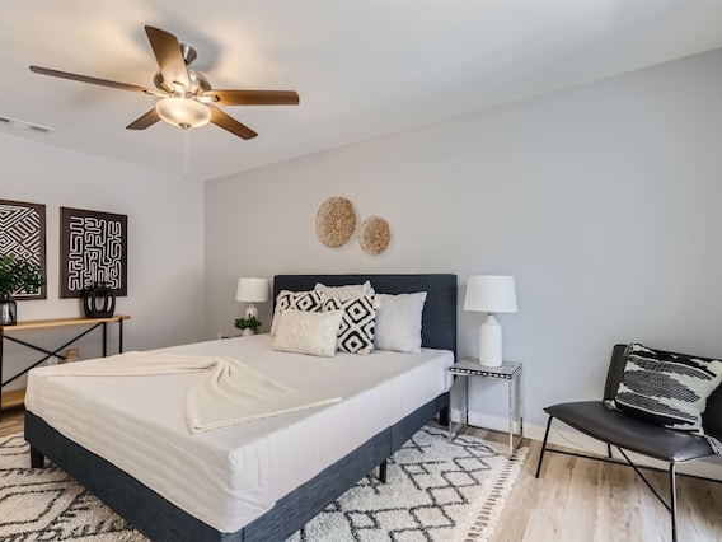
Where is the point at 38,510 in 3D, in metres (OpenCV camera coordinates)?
(-1.65, 1.23, 1.98)

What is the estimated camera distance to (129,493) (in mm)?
1639

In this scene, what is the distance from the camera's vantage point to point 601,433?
202cm

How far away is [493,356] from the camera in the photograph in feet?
9.33

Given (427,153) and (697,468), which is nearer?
(697,468)

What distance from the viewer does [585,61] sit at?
2460mm

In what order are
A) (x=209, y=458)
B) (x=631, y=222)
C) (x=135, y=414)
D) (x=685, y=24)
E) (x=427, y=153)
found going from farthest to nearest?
(x=427, y=153)
(x=631, y=222)
(x=685, y=24)
(x=135, y=414)
(x=209, y=458)

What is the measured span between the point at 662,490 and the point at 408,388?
151 cm

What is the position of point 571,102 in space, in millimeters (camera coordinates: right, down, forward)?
(1516, -1215, 2802)

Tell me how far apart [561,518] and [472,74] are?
104 inches

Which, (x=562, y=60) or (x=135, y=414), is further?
(x=562, y=60)

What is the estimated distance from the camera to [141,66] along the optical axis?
241cm

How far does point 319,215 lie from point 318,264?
20.3 inches

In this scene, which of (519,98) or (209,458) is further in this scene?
(519,98)

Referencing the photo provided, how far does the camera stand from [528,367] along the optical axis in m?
2.94

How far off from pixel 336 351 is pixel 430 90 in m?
2.07

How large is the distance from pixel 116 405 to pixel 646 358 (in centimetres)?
282

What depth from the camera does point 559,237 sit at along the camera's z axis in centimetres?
283

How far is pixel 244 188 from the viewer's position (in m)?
4.86

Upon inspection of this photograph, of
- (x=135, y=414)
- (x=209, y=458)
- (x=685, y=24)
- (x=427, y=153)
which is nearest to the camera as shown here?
(x=209, y=458)

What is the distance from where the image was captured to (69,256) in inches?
157

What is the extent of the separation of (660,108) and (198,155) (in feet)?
13.5

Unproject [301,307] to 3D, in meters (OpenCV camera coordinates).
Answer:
(-0.52, 0.32, 3.42)
